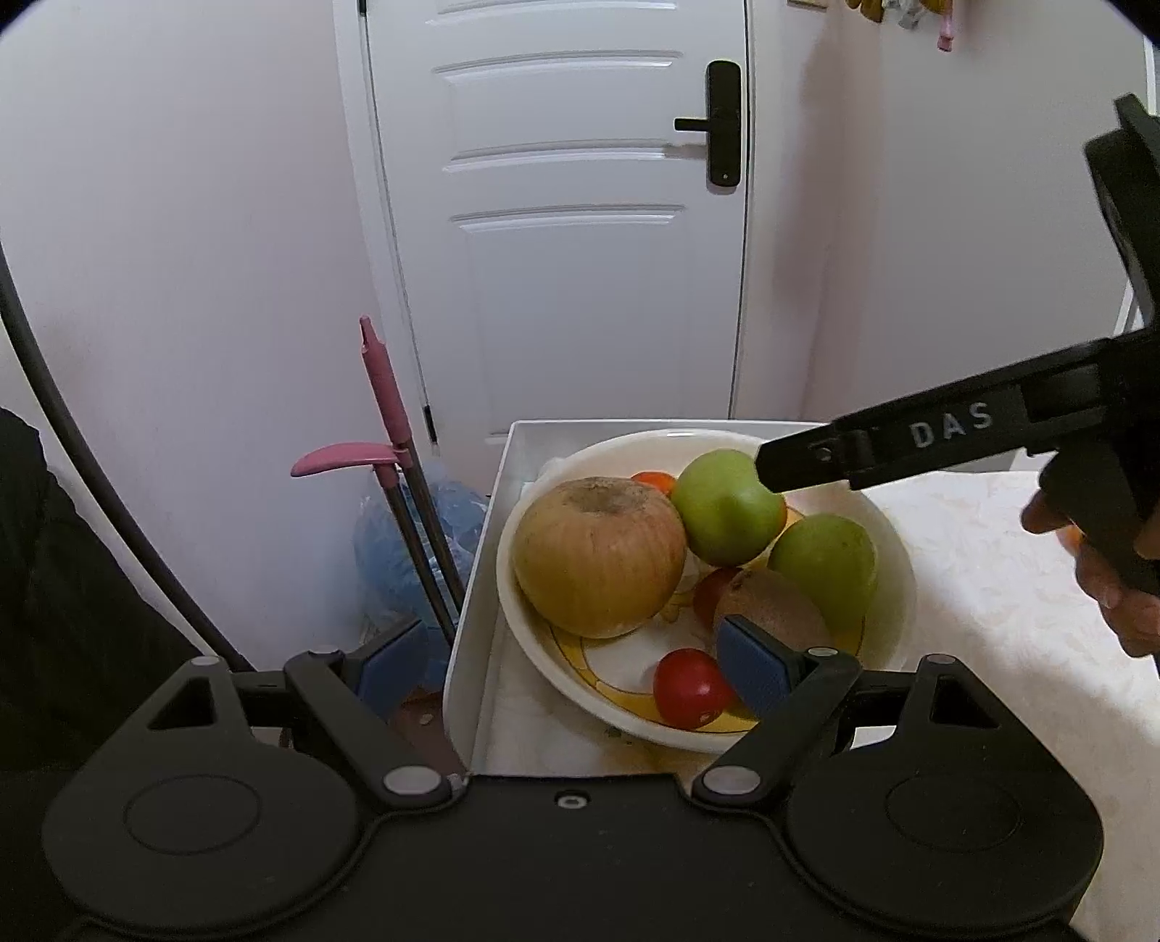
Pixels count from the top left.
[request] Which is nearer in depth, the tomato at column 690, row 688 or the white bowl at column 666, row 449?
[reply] The tomato
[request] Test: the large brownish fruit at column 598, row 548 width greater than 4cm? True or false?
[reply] True
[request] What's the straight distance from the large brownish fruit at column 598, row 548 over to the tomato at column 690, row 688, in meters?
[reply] 0.065m
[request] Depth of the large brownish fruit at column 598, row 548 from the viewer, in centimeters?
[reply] 20.5cm
